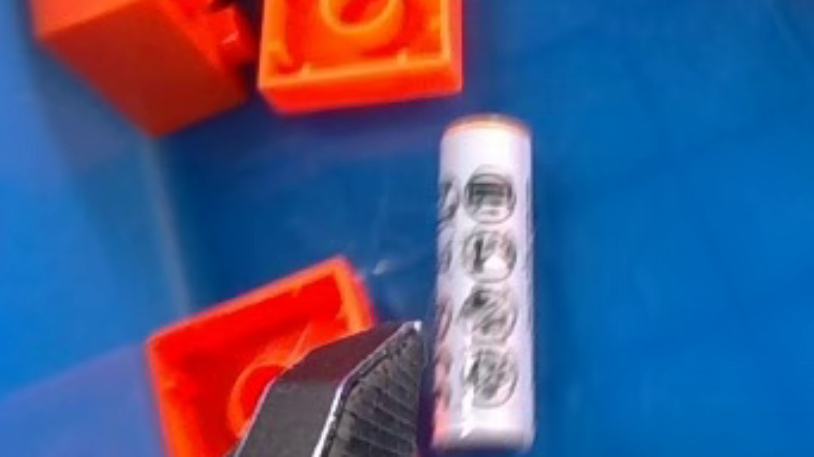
Input: Measure the width of the battery from the image. I need it in mm.
Output: It measures about 13 mm.
Input: What is the length of the battery at its widest or tallest, whichever is longer, in mm?
Output: Roughly 47 mm.
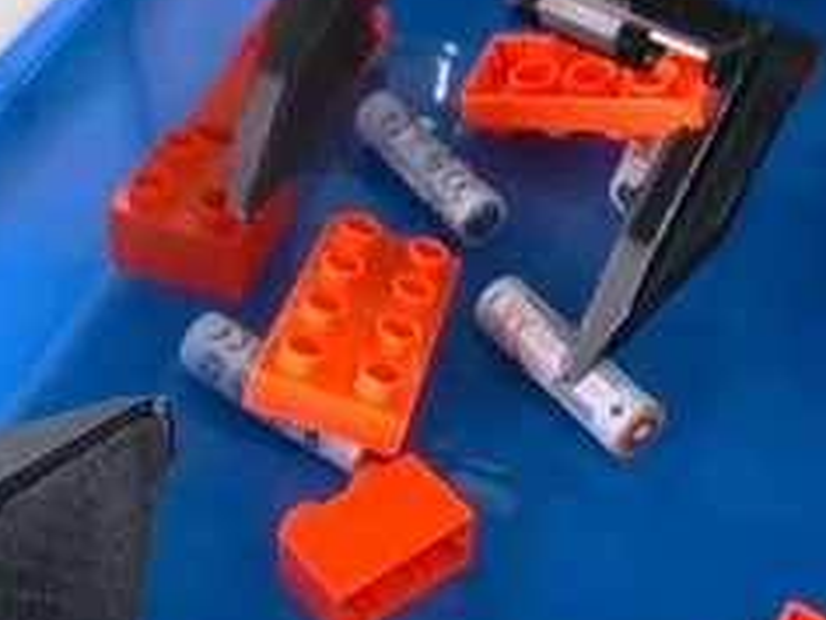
Input: Measure the width of the orange brick seen at (348, 355) from the image. I need it in mm.
Output: It measures about 30 mm.
